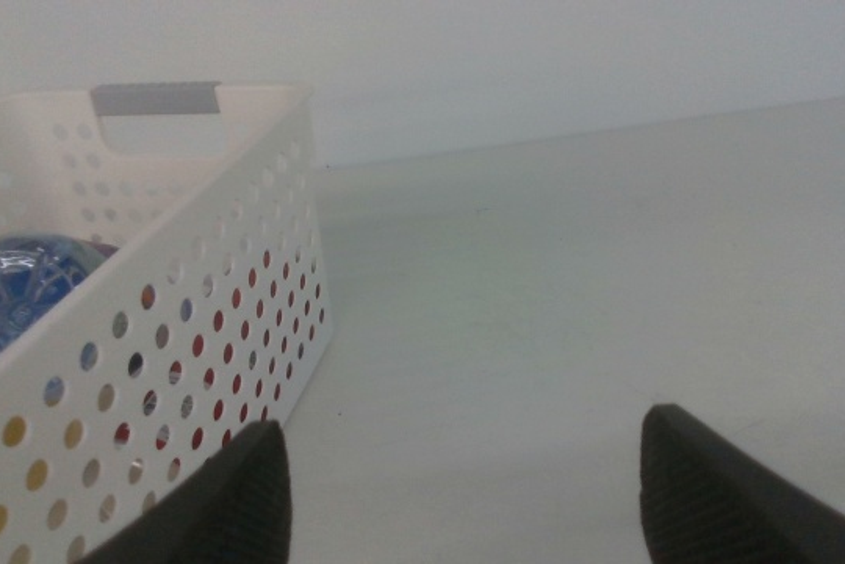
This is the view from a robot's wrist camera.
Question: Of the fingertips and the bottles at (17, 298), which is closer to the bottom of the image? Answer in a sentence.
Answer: The fingertips are nearer the bottom of the image than the bottles at (17, 298).

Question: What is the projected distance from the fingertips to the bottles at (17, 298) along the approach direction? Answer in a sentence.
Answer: Projected onto the approach axis, the distance from the fingertips to the bottles at (17, 298) comes to 167 millimetres.

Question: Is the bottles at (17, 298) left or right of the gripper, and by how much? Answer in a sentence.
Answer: The side offset from the fingertips to the bottles at (17, 298) works out to 177 millimetres left.

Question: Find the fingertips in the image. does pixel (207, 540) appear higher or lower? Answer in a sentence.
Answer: Pixel (207, 540) is lower in the image.

